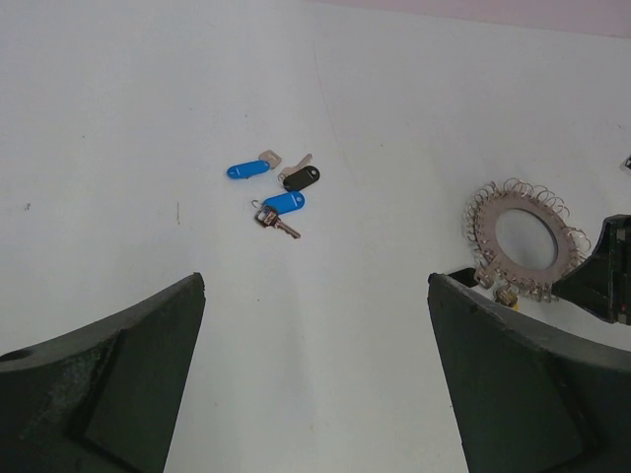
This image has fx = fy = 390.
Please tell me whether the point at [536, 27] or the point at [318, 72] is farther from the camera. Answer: the point at [536, 27]
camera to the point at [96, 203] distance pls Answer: about 38.1 cm
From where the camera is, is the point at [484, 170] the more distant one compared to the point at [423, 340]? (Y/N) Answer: Y
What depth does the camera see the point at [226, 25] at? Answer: about 53.4 cm
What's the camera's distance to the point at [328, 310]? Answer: about 38.1 cm
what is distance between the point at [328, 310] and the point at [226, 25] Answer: about 42.5 cm
